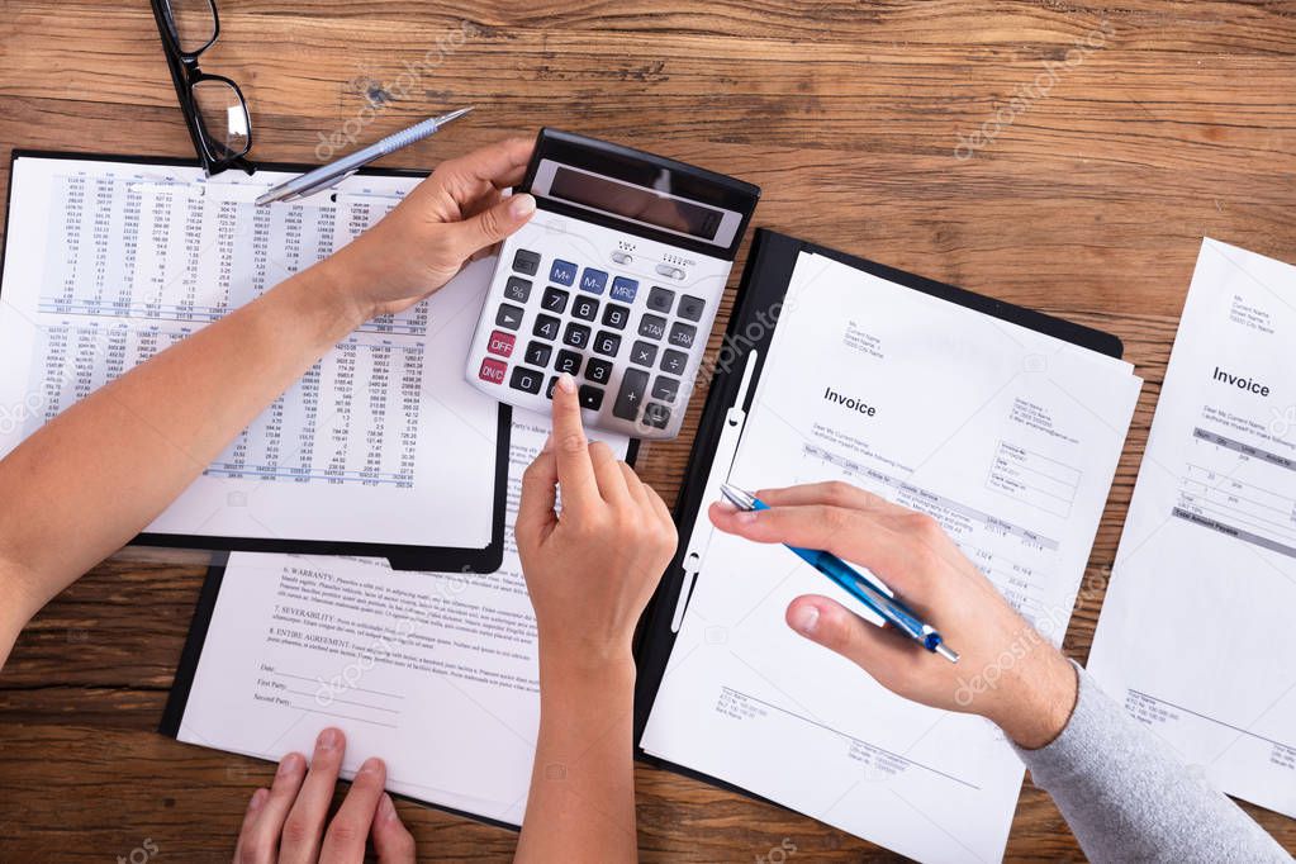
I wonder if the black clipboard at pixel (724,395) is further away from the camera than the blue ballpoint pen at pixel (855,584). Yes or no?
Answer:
Yes
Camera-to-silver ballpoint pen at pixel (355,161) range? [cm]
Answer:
Maybe 67.4 centimetres.
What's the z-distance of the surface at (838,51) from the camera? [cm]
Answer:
Close to 70.5 centimetres.
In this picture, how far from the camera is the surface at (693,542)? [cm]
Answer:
Roughly 69.8 centimetres from the viewpoint.
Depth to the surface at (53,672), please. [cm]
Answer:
About 70.3 centimetres from the camera.
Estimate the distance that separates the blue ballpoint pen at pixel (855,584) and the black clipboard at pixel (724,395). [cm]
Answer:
Best guess: 15.5 centimetres.
